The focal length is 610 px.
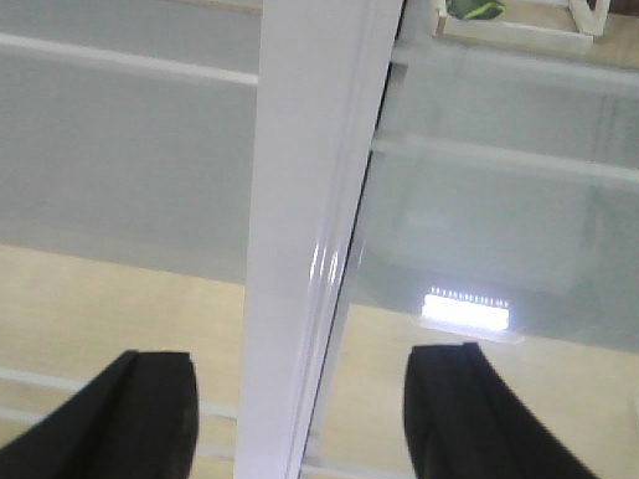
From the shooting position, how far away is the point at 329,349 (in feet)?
1.95

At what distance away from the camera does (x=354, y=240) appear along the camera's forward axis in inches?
19.17

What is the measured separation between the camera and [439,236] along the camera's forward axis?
1.570 feet

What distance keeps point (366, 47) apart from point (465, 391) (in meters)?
0.30

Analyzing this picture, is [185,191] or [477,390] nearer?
[477,390]

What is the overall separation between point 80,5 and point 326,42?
16.7cm

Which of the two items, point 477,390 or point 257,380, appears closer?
point 477,390

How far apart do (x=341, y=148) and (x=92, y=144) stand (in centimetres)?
20.5

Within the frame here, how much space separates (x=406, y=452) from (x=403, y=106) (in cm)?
45.9

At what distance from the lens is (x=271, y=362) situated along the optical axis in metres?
0.59

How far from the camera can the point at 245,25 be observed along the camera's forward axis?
0.38 m

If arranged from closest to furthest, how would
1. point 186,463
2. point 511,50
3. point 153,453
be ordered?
point 153,453
point 186,463
point 511,50

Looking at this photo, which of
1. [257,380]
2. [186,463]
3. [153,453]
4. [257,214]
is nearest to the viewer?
[153,453]

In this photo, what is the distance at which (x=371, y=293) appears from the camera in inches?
21.02

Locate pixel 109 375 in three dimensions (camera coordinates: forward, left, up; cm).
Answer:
(10.4, 3.6, -2.3)

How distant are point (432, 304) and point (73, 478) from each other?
1.556ft

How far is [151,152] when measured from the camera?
1.544 feet

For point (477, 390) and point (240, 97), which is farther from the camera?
point (240, 97)

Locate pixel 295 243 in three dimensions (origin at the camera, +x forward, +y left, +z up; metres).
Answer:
(0.477, 0.019, -0.003)

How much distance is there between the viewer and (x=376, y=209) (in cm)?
46.3

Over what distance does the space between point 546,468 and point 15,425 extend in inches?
37.90

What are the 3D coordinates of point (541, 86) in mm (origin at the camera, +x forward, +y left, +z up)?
(376, -134, 93)

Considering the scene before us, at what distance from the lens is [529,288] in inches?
19.86
